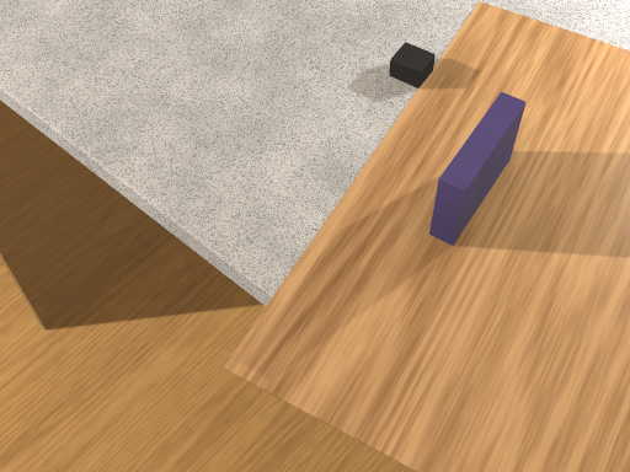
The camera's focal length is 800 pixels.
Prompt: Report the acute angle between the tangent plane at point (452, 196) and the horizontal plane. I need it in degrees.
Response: 90

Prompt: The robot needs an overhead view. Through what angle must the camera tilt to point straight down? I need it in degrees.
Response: 35

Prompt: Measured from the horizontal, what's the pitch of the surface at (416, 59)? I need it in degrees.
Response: 0

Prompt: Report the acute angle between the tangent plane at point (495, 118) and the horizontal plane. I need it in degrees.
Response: 0

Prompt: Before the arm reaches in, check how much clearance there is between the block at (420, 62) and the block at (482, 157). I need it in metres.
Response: 0.10

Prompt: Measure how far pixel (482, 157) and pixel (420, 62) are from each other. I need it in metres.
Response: 0.18

